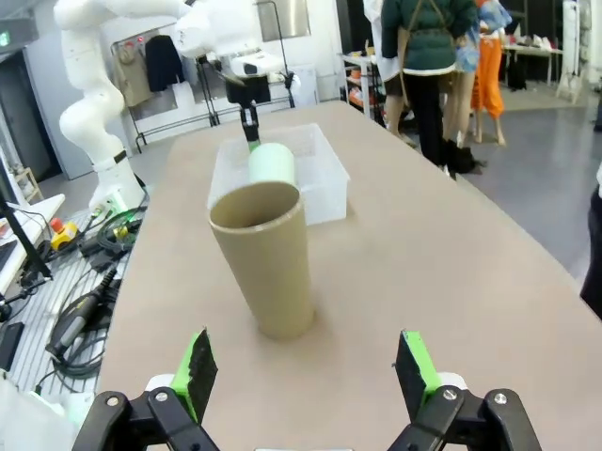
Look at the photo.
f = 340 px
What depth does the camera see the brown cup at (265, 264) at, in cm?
Looking through the camera, the brown cup at (265, 264) is about 29 cm away.
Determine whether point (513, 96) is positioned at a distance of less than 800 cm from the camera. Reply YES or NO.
YES.
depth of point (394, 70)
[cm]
Looking through the camera, point (394, 70) is about 207 cm away.
